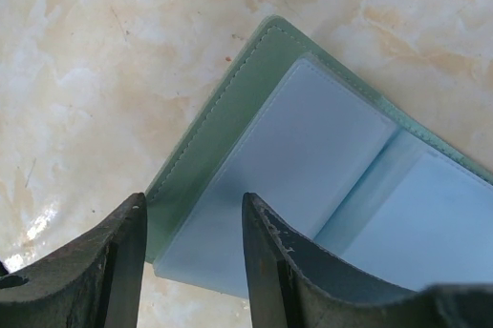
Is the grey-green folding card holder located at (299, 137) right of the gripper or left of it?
right
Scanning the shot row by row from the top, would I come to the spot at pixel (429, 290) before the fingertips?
no
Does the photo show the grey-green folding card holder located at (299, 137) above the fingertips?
yes
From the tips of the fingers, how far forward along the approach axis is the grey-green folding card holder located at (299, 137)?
approx. 0.018 metres
